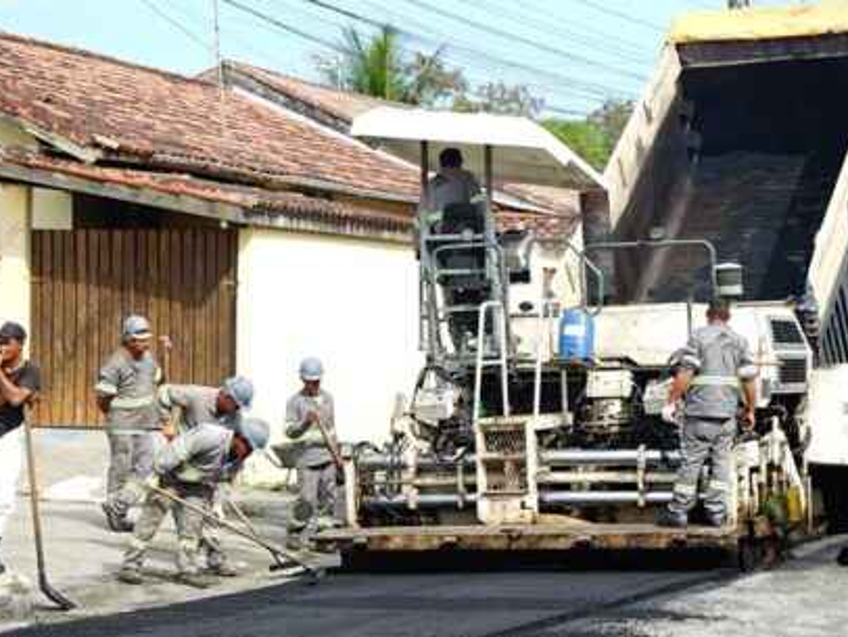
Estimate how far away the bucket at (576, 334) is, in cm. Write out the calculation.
Edge pixels: (576, 307), (576, 360)
Actual size ~ 35.9 cm
Size in the image = 360 - 307 = 53 px
Focal length ~ 2330 px
Depth = focal length * actual size / size in the image = 2330 * 35.9 / 53 = 1578.2 cm
